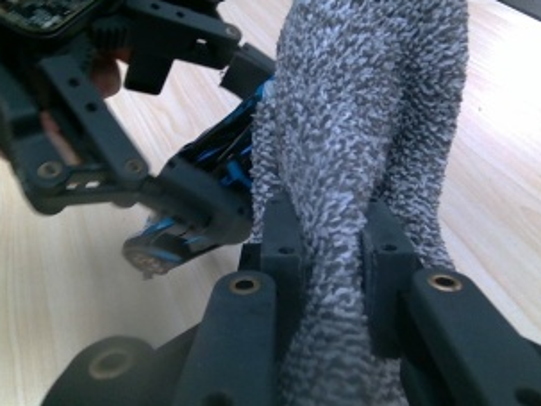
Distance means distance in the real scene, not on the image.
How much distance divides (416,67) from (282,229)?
2.05 inches

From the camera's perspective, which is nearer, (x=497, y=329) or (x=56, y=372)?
(x=497, y=329)

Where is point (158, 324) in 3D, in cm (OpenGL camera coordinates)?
(-7.2, -7.8, -25.3)

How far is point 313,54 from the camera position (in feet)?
0.296

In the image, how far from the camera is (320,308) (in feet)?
0.265

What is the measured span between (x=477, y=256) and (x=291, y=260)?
0.208 m

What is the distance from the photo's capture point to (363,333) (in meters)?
0.078

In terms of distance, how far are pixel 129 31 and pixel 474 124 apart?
0.263 metres

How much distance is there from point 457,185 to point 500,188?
28mm

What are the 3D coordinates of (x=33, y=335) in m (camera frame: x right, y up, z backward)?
(-0.159, -0.089, -0.266)

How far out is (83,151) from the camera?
126 millimetres

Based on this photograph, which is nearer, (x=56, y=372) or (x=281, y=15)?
(x=56, y=372)

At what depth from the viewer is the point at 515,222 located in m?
0.248

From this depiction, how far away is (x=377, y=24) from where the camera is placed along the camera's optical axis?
0.289ft

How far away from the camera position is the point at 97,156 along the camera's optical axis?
123 mm

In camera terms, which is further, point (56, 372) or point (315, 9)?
point (56, 372)

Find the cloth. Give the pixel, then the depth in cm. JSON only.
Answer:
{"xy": [356, 101], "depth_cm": 8.7}

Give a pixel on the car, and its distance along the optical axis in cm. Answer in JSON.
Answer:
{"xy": [216, 161], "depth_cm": 14.3}

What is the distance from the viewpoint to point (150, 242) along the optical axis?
0.603 feet
